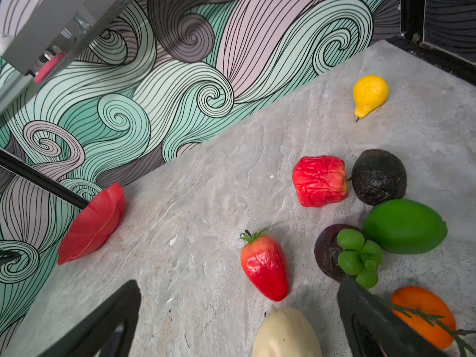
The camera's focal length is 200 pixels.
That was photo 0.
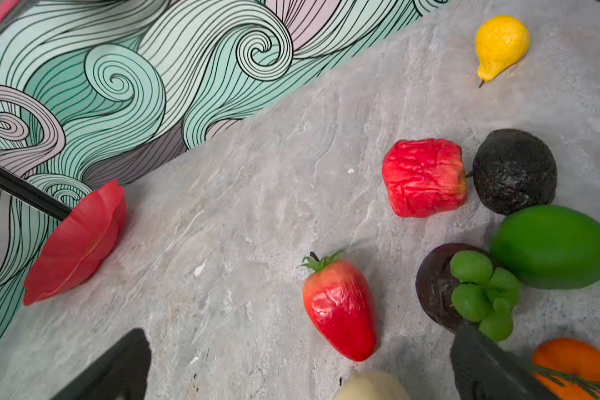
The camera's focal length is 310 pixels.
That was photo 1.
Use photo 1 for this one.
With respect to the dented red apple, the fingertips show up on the left side of the frame.
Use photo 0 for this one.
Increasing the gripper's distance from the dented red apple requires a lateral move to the left.
